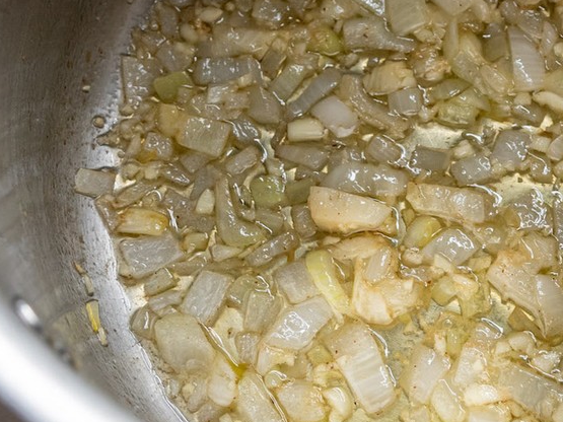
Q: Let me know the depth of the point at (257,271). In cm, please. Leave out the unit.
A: 39
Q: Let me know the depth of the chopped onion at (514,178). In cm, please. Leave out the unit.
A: 40
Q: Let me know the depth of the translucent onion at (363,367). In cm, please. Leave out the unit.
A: 37
